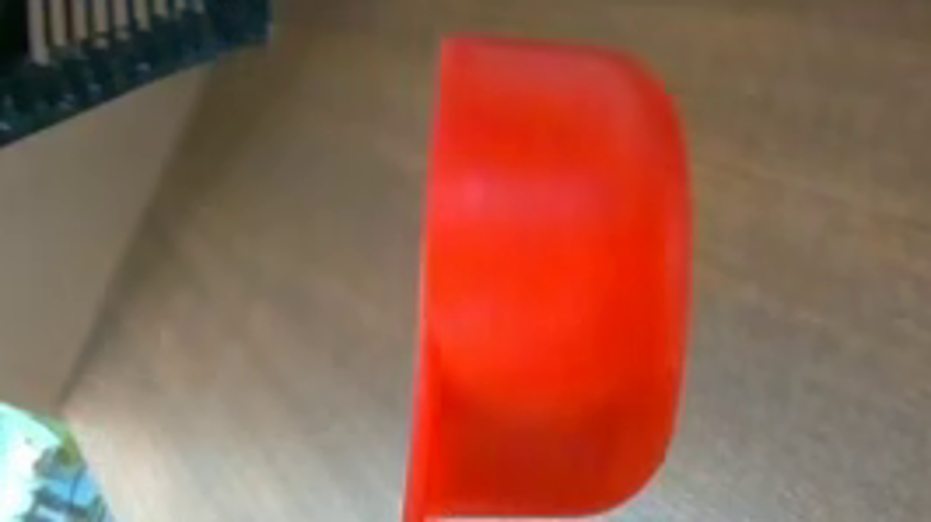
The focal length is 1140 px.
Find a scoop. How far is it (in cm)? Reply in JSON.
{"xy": [554, 292], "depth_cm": 11.1}
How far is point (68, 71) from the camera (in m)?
0.262
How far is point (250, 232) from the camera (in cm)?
69.7
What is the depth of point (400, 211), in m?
0.557
